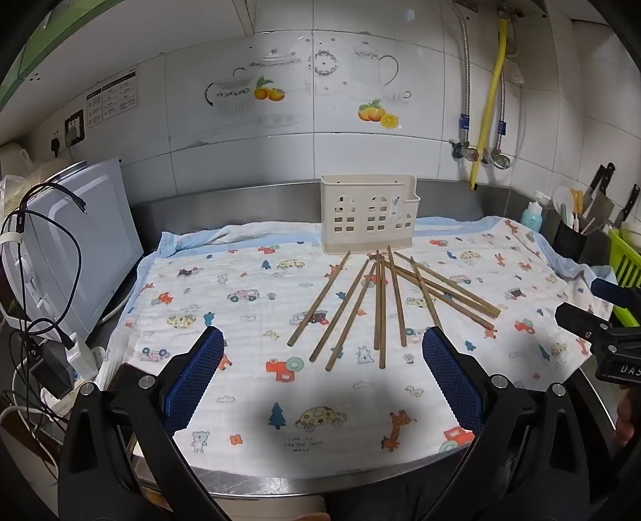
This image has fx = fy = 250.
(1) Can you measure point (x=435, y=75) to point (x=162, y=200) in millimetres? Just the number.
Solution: 727
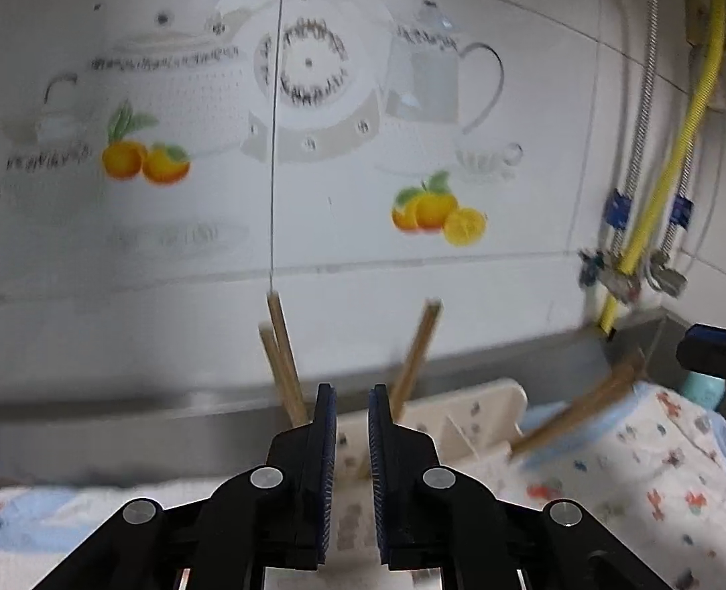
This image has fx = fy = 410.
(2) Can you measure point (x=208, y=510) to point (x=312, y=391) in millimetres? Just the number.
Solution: 311
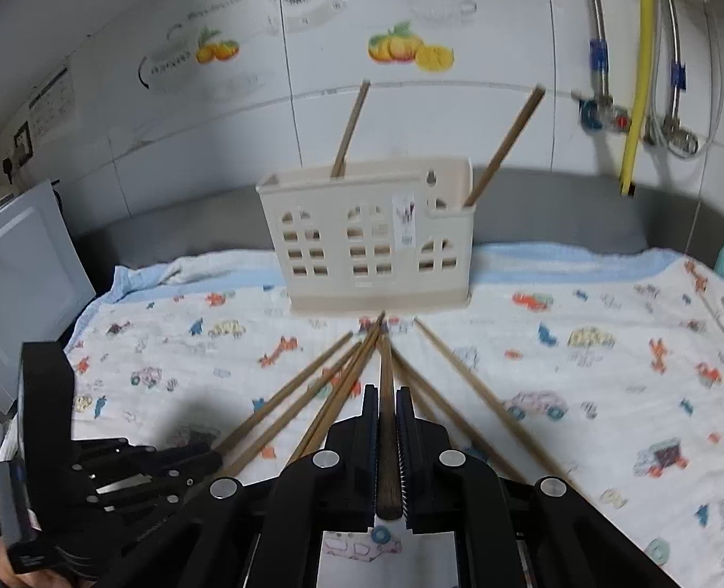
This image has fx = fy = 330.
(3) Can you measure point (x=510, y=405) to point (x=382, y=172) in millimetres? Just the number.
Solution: 243
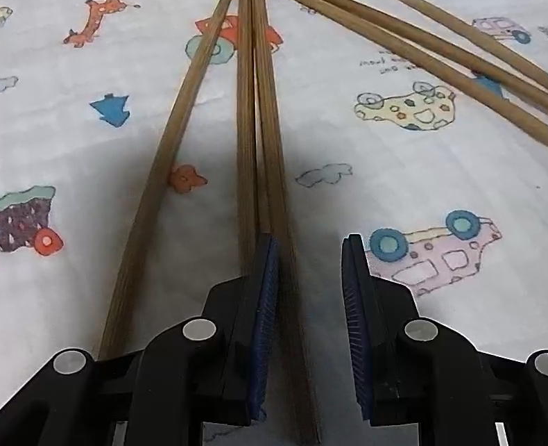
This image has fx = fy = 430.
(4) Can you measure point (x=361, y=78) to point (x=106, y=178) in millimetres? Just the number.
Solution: 117
